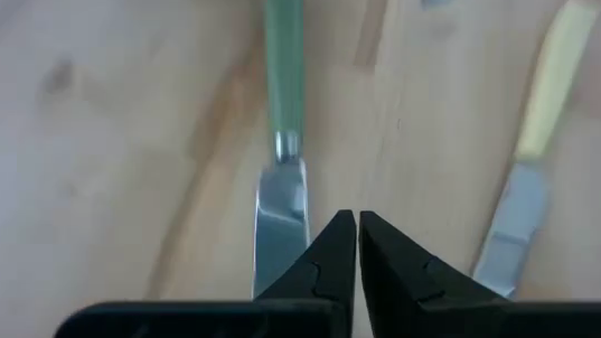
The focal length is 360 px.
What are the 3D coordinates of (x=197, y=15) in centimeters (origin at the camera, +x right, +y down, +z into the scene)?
(-4.9, -7.3, 17.4)

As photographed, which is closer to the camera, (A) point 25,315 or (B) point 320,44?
(A) point 25,315

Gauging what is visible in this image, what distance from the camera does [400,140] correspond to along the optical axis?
0.496 ft

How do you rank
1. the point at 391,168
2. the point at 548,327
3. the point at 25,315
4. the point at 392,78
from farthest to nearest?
1. the point at 392,78
2. the point at 391,168
3. the point at 25,315
4. the point at 548,327

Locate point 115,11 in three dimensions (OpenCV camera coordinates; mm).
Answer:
(-85, -73, 171)

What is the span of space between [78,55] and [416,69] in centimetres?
15.0

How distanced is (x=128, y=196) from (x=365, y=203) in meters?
0.086

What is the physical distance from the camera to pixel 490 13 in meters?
0.190

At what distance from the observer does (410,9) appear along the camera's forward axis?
187mm

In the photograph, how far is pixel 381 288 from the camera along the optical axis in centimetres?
7.8

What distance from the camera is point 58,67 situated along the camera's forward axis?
15.5 cm

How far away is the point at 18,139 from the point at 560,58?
237 millimetres

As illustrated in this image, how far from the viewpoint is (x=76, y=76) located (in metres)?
0.154

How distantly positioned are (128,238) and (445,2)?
19.1 centimetres

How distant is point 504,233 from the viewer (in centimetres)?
13.4

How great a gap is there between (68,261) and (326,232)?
9.0 cm

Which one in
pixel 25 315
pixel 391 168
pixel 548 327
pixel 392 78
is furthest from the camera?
pixel 392 78

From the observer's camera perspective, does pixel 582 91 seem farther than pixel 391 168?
Yes

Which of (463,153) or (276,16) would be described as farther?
(276,16)

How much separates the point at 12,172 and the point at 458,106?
0.586 ft

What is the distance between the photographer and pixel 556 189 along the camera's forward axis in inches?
5.73

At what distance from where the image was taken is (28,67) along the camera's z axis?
0.154 m

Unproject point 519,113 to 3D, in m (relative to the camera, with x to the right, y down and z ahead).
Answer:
(0.103, -0.026, 0.162)
